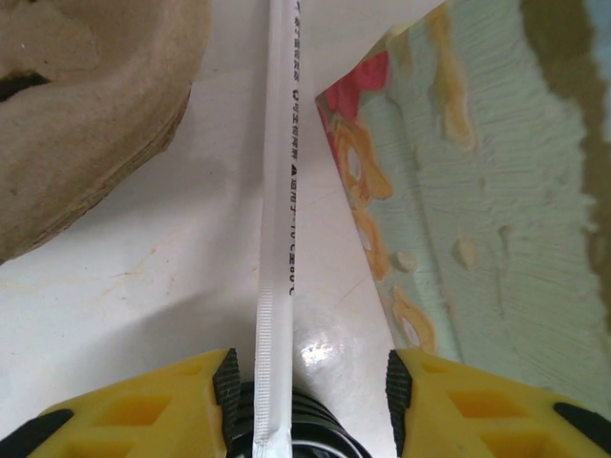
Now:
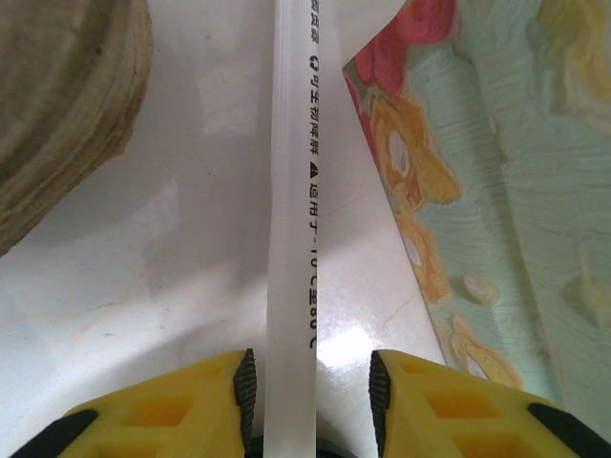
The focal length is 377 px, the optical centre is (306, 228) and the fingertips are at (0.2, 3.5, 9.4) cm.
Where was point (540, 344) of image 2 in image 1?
[444, 300]
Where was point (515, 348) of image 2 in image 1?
[429, 304]
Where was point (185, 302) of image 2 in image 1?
[187, 274]
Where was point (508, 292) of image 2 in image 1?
[423, 262]
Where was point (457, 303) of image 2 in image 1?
[394, 275]
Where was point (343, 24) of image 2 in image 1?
[315, 65]
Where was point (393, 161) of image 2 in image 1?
[350, 169]
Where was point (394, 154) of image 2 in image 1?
[351, 163]
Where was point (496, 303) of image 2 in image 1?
[416, 270]
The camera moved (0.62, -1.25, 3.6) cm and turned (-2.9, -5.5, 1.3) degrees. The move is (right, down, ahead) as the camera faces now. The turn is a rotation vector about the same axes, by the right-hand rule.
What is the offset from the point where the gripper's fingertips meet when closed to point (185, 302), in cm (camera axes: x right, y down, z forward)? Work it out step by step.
In image 1: (187, 274)
Lens distortion: small
Without the rotation = (187, 274) rotated by (2.9, 5.5, -1.3) degrees = (227, 256)
Shift in y = 256 - 302 = -46 px
Pixels from centre = 256 - 228 = 28 px
Depth = (focal length * move down - pixels from centre * move ahead) / shift = (377 * (-1.25) - 28 * 3.6) / (-46) = (-471.25 - 100.8) / (-46) = -572.05 / (-46) = 12.4 cm
Right of the camera = (x - centre x) * depth / focal length = (185 - 306) * 12.4 / 377 = -4.0 cm
Down from the camera = (y - centre y) * depth / focal length = (302 - 228) * 12.4 / 377 = 2.4 cm
From the fingertips = (right, down, depth) - fingertips = (-4.0, 2.4, 12.4) - (0.2, 3.5, 9.4) = (-4.2, -1.1, 3.0) cm
Between the fingers? no
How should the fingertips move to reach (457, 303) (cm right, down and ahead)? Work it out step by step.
In image 1: (394, 275)
Lens distortion: small
Without the rotation = (394, 275) rotated by (2.9, 5.5, -1.3) degrees = (433, 254)
Shift in y = 254 - 303 = -49 px
Pixels from centre = 254 - 228 = 26 px
Depth = (focal length * move down - pixels from centre * move ahead) / shift = (377 * (-1.25) - 26 * 3.6) / (-49) = (-471.25 - 93.6) / (-49) = -564.85 / (-49) = 11.5 cm
Right of the camera = (x - centre x) * depth / focal length = (457 - 306) * 11.5 / 377 = 4.6 cm
Down from the camera = (y - centre y) * depth / focal length = (303 - 228) * 11.5 / 377 = 2.3 cm
From the fingertips = (right, down, depth) - fingertips = (4.6, 2.3, 11.5) - (0.2, 3.5, 9.4) = (4.4, -1.2, 2.1) cm
Between the fingers? no
